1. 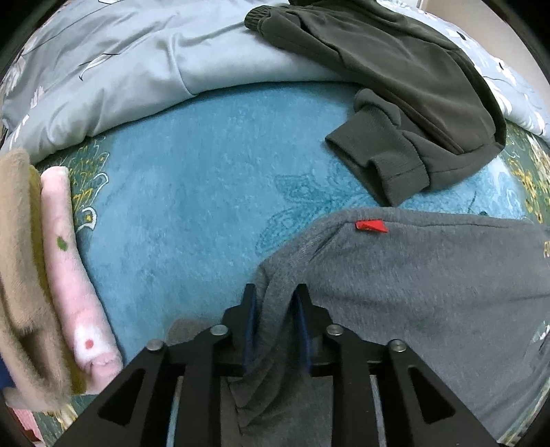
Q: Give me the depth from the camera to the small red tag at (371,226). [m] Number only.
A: 0.111
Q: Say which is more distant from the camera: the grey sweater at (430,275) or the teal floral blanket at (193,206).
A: teal floral blanket
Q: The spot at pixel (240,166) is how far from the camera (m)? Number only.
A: 0.141
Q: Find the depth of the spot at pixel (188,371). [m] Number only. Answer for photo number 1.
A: 0.053
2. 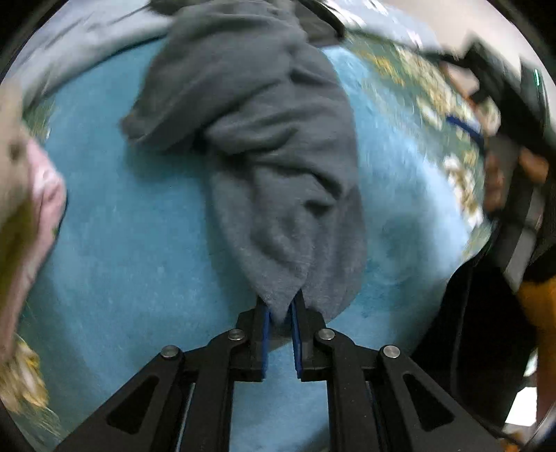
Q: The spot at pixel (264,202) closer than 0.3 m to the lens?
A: Yes
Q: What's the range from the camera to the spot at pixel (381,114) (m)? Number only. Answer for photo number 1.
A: 0.123
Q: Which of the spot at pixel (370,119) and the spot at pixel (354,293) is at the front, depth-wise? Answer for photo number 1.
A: spot at pixel (354,293)
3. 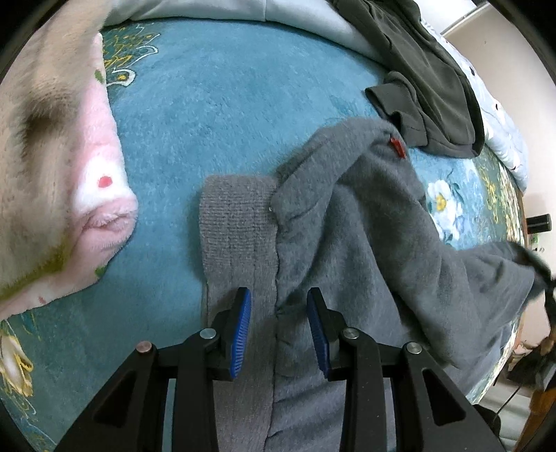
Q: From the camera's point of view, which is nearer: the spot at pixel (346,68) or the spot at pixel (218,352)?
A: spot at pixel (218,352)
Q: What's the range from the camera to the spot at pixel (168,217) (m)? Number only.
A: 0.218
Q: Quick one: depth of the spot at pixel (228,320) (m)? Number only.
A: 0.089
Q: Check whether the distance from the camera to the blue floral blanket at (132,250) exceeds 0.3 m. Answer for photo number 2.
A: No
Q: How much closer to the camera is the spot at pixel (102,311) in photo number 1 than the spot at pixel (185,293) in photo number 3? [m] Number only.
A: 0.100
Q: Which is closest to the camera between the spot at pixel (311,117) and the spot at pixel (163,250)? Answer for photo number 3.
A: spot at pixel (163,250)
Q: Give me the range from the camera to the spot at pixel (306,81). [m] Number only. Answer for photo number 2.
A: 0.118
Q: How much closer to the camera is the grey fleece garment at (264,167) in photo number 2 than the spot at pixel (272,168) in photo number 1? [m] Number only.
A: 0.021
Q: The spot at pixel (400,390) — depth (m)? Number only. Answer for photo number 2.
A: 0.044
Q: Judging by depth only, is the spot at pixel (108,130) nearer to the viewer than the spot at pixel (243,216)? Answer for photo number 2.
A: No
